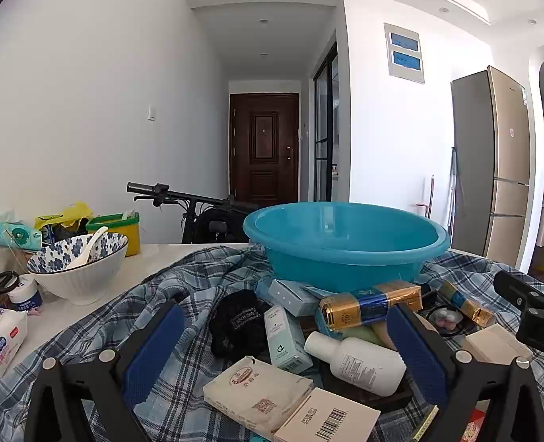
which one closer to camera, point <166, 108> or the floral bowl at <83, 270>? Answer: The nearer one is the floral bowl at <83, 270>.
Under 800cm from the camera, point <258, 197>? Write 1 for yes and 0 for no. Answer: 1
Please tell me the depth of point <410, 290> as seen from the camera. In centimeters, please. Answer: Roughly 18.5cm.
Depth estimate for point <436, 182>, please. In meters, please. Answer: I'd estimate 1.648m.
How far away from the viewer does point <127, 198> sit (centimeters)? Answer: It's about 121.0cm away.
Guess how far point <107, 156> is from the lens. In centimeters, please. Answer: The camera is 99.1cm from point <107, 156>.
